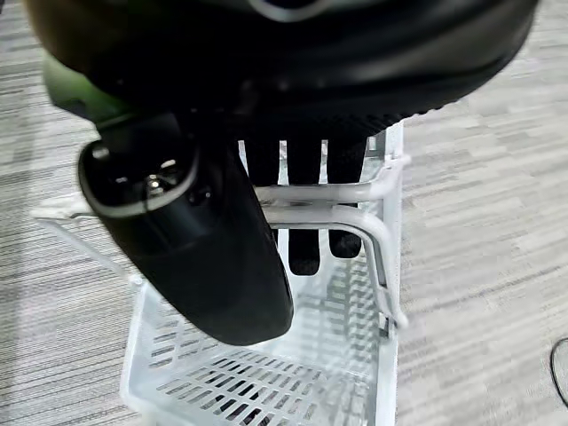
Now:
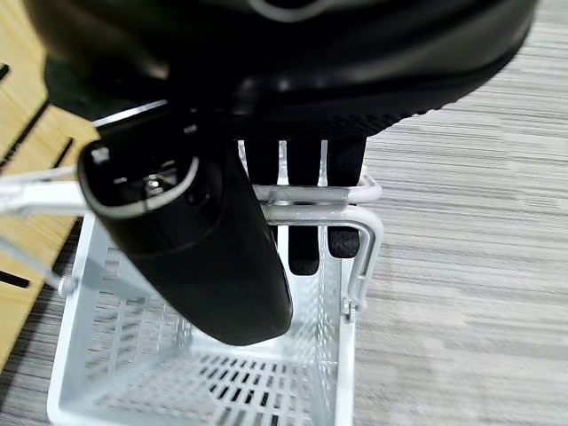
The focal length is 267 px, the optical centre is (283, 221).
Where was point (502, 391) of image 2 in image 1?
hidden
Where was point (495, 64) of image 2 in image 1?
on the gripper
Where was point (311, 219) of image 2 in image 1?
moved
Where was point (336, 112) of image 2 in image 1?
on the gripper
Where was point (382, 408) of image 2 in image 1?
hidden
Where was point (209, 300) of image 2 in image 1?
on the gripper
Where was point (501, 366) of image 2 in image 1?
hidden
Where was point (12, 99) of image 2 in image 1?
out of view
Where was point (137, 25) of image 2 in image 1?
on the gripper
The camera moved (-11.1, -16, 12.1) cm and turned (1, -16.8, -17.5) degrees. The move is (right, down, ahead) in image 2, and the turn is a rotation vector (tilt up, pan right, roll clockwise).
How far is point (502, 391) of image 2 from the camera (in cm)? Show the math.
Same point in image 1: hidden, so can't triangulate
Estimated depth ≈ 51.7 cm
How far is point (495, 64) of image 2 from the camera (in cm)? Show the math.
Same point in image 1: it moves with the camera, so can't triangulate
Estimated depth ≈ 5.1 cm
